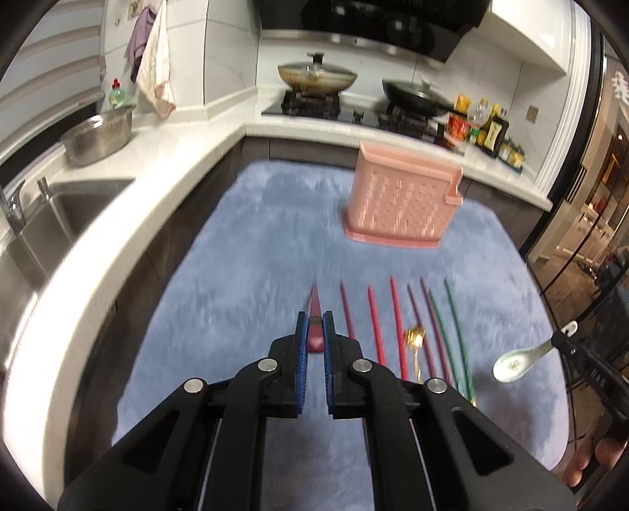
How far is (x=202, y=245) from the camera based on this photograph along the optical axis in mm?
350

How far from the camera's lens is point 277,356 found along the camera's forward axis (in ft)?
0.273

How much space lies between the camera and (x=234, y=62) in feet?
2.253

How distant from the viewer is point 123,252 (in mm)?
246

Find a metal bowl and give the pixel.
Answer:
(98, 135)

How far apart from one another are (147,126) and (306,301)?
83.8cm

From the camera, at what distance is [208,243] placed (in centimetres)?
35.6

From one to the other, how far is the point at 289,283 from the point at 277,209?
164 millimetres

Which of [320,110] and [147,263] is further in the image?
[320,110]

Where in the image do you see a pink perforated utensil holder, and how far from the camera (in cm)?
(405, 204), 34.3 cm

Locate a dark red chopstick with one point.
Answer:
(315,310)

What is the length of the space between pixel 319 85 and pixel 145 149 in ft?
2.014

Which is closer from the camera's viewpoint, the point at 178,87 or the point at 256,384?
the point at 256,384

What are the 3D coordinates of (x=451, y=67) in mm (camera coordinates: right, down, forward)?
(711, -979, 824)

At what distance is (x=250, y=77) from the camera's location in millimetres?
894

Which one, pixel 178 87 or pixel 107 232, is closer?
pixel 107 232

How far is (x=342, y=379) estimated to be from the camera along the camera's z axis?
71mm

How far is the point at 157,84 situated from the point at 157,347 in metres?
0.701

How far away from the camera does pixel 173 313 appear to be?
267 millimetres

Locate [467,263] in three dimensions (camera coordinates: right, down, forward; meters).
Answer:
(0.288, 0.017, 0.393)

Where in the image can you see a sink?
(59, 212)
